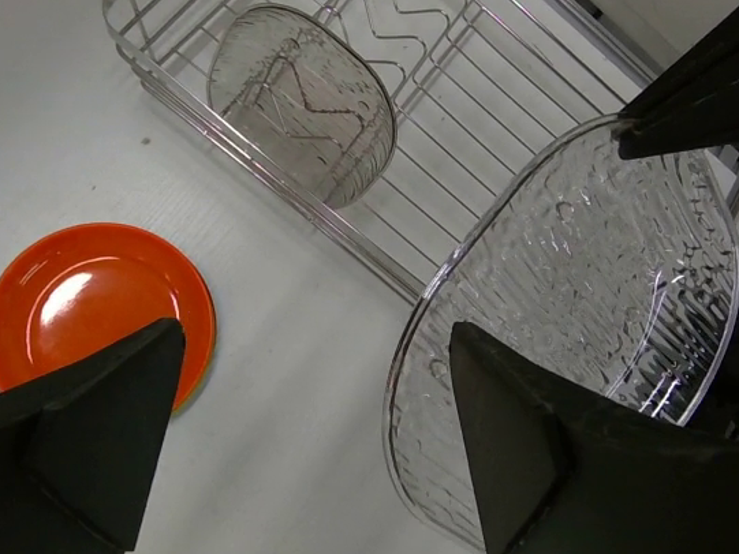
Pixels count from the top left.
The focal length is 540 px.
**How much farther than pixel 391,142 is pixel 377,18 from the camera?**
5.7 inches.

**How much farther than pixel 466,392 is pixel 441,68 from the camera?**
15.0 inches.

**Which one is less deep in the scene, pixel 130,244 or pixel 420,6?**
Pixel 130,244.

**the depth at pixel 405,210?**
19.0 inches.

